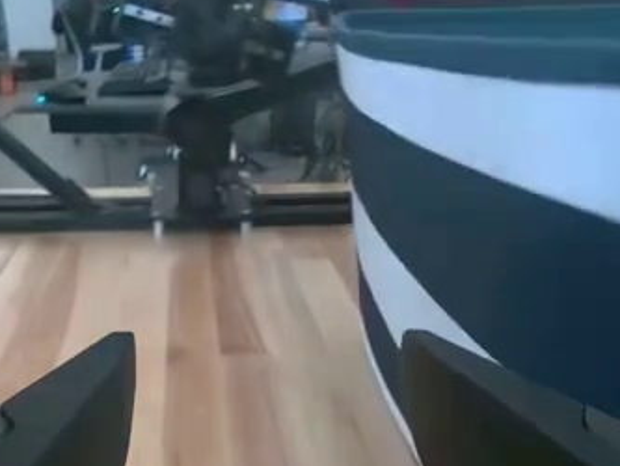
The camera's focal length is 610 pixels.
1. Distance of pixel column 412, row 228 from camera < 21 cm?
no
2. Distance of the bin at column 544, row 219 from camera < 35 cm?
yes
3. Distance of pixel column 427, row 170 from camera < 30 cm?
yes
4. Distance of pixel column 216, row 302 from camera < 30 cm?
no
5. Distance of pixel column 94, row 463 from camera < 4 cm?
no
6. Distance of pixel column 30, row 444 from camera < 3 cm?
no
